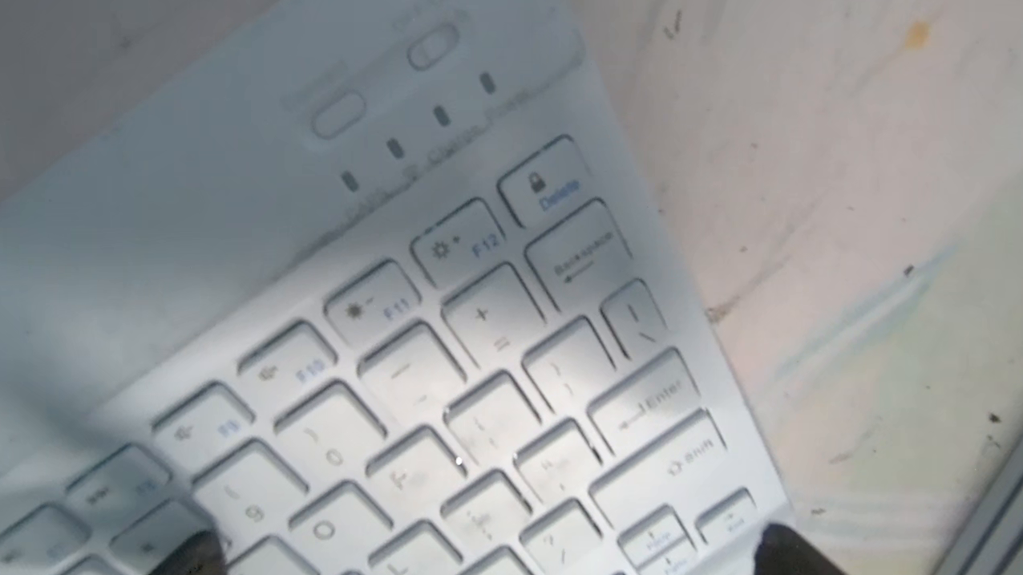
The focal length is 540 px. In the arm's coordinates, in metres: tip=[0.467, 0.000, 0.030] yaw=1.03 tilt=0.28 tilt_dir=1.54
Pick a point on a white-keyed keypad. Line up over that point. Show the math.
White-keyed keypad: pixel (403, 381)
Going straight down, the gripper lands at: (477, 480)
Gap right in the image ≈ -0.013 m
Gap up in the image ≈ 0.024 m
Image right, in the arm's axes = (cos(yaw), sin(yaw)) = (cos(1.03), sin(1.03)) = (0.515, 0.857)
Image up, in the arm's axes = (-sin(yaw), cos(yaw)) = (-0.857, 0.515)
Move = gap right * image right + gap up * image up = -0.013 * (0.515, 0.857) + 0.024 * (-0.857, 0.515) = (-0.027, 0.001) m
Goal = tip + move = (0.467, 0.000) + (-0.027, 0.001) = (0.440, 0.001) m
Length of the move = sqrt((-0.027)^2 + 0.001^2) = 0.027 m
Lined up already (within 0.02 m)? 0.027 >= 0.02, so no
